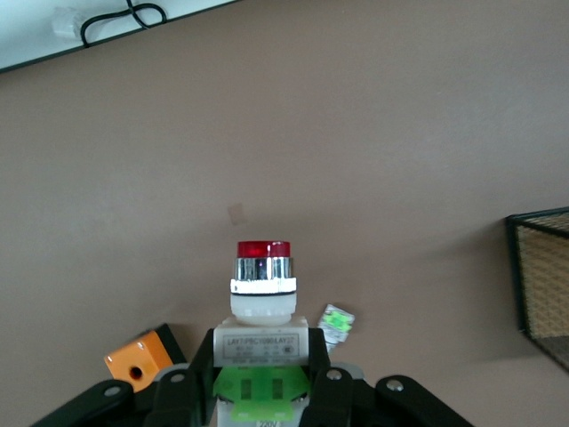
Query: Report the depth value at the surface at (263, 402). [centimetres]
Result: 13.2 cm
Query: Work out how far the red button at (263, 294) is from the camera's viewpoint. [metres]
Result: 0.144 m
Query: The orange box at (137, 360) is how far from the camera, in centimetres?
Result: 47.9 cm
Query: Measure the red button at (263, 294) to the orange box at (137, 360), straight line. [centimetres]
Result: 42.5 cm
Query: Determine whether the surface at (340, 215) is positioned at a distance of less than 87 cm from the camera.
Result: yes
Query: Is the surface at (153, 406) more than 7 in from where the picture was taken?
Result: no
